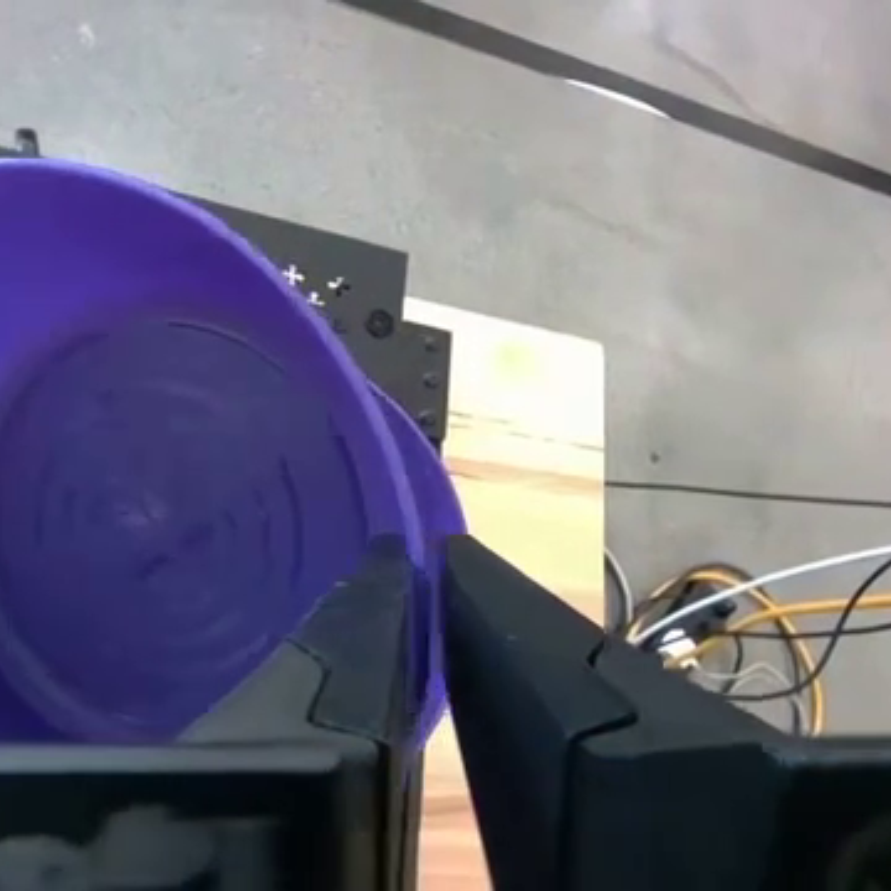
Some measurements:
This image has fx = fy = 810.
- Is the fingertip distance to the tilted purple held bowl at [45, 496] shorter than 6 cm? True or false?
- False.
